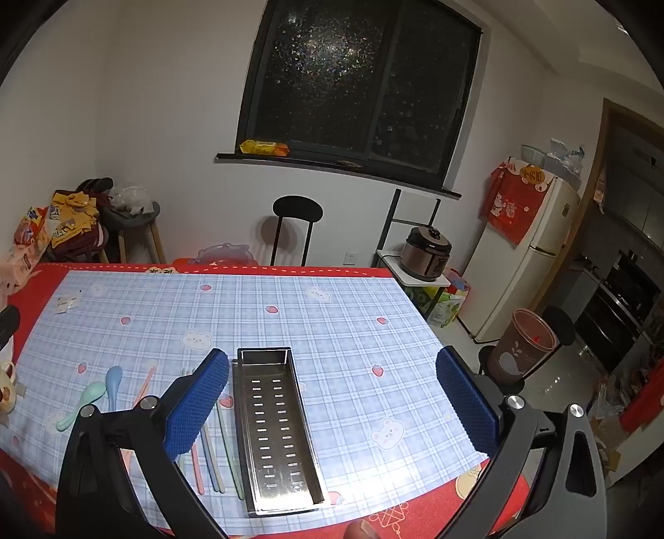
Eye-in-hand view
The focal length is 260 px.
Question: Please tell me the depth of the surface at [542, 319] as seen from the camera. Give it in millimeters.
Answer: 885 mm from the camera.

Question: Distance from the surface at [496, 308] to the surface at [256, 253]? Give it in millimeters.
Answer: About 1656 mm.

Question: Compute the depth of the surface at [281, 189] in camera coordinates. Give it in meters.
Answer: Its depth is about 1.296 m.

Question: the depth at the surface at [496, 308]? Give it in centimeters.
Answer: Roughly 152.5 cm.

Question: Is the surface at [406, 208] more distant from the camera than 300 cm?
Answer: no

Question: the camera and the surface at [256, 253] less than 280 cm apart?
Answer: yes

